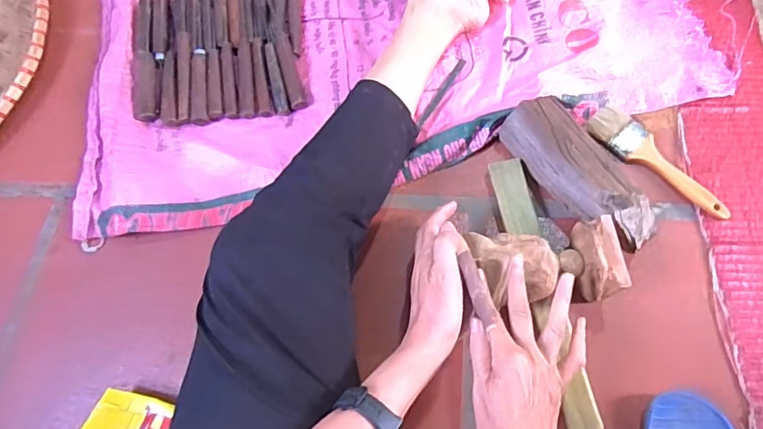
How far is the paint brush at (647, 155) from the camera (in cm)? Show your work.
Edges: (595, 112), (727, 220)
Physical size across the line of sight ≈ 20.1 cm
Size in pixels = √((727 − 595)² + (220 − 112)²) = 171 px
Focal length ≈ 500 px
Depth = focal length × physical size ÷ size in pixels = 500 × 20.1 ÷ 171 = 58.8 cm
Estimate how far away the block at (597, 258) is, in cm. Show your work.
Edges: (581, 221), (602, 300)
Physical size across the line of sight ≈ 8.2 cm
Size in pixels = √((602 − 581)² + (300 − 221)²) = 82 px
Depth = focal length × physical size ÷ size in pixels = 500 × 8.2 ÷ 82 = 50.0 cm
